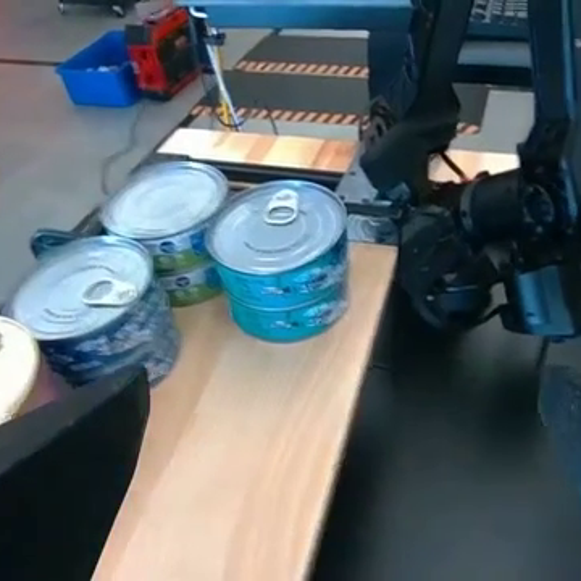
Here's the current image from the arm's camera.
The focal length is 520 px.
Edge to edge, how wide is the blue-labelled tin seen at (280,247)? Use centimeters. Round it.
8
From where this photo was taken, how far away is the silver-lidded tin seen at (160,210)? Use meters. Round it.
0.35
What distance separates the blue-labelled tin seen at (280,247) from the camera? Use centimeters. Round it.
31
